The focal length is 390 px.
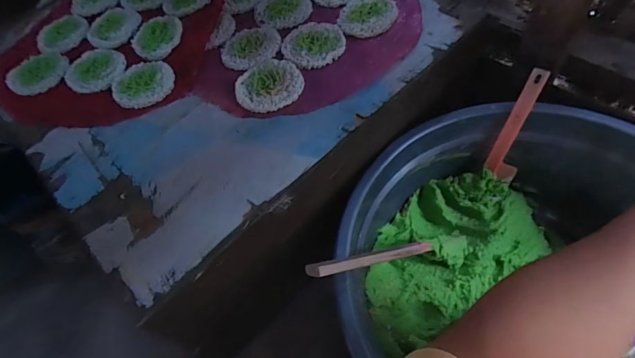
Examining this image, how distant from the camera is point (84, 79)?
496 mm

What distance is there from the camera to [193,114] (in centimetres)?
46.2

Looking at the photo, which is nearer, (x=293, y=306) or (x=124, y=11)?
(x=293, y=306)

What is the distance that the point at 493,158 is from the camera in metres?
0.519

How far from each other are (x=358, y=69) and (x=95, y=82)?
0.328 m

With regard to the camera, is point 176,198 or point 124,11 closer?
point 176,198

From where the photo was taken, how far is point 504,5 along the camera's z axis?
633 millimetres

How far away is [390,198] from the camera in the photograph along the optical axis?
51.0 cm

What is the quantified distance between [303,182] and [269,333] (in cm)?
23.0

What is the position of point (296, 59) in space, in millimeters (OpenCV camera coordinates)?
(-26, -147, 480)

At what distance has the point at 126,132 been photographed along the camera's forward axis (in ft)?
1.513

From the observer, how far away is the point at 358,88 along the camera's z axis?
45.1 centimetres

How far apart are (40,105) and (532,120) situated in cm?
63.6

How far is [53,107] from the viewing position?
0.470m

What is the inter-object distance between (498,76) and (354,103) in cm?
26.5

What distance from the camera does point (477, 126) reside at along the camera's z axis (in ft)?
1.639

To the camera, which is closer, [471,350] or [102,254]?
[471,350]

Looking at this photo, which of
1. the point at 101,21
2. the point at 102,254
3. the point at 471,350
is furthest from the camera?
the point at 101,21

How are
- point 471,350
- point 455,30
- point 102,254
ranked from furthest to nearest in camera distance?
point 455,30, point 102,254, point 471,350

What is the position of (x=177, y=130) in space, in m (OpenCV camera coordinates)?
(-0.161, -0.056, 0.450)

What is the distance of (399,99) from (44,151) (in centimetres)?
40.5

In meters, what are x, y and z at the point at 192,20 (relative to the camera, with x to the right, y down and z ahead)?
(-0.172, -0.218, 0.539)

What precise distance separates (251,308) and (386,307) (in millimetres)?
163
